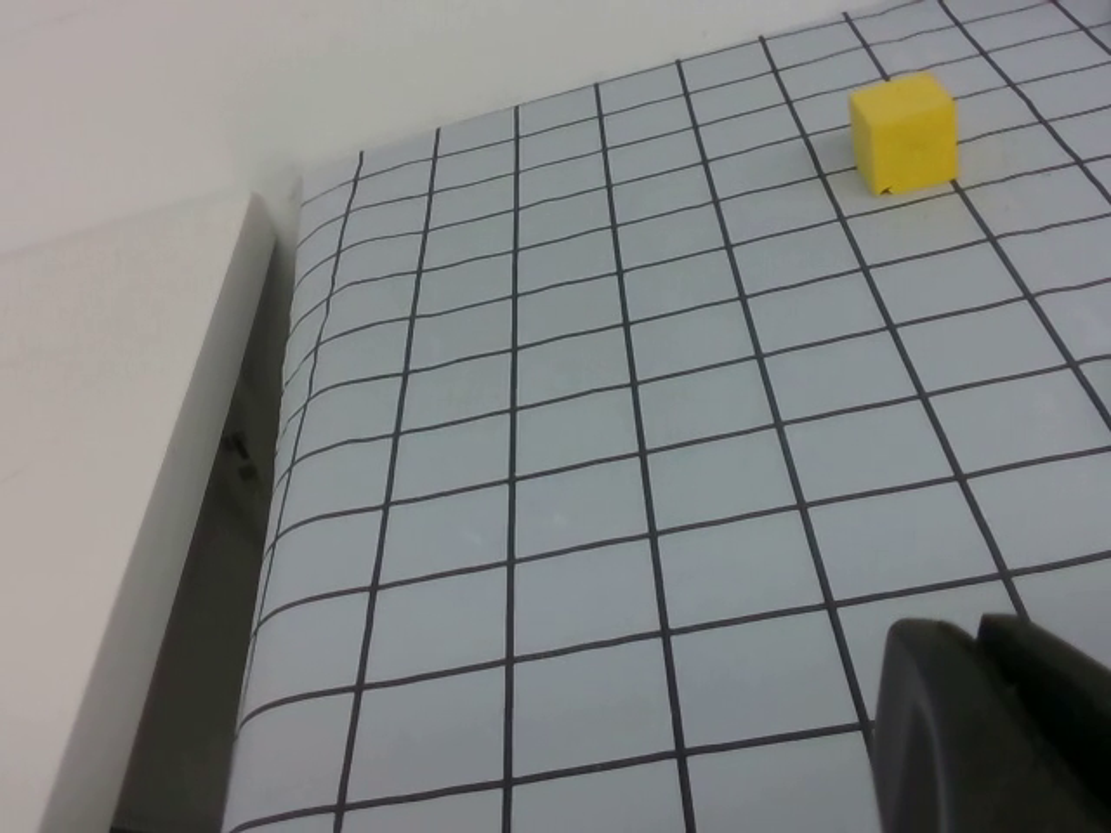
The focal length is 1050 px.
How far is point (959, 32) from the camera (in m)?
0.56
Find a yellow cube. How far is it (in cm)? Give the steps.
Position in the image: (905, 132)
Endpoints: (898, 76), (913, 190)
Size in the image = √((913 - 898)² + (190 - 76)²) = 115 px
Real size ≈ 5.0 cm
Distance from the camera = focal length · real size / size in the image = 1050 · 5.0 / 115 = 45.7 cm
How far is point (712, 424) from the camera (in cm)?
37.8
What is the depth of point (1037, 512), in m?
0.32
